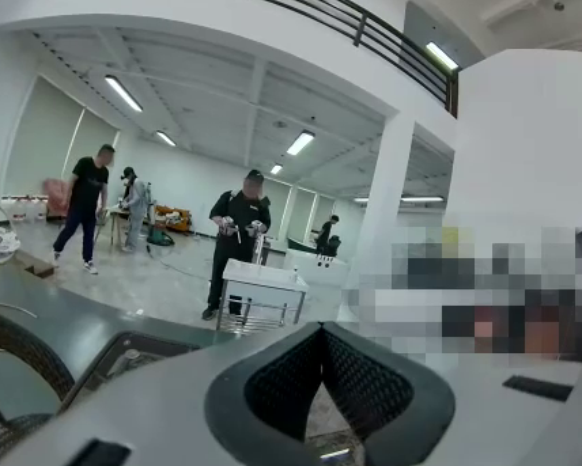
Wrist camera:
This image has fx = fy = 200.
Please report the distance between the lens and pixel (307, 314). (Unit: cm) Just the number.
279.5
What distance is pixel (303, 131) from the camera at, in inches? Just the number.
102.2
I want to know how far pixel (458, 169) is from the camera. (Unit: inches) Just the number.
69.6
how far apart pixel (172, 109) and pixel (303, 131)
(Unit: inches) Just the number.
106.1
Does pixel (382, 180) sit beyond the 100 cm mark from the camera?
Yep
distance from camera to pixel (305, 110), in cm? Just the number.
252.8
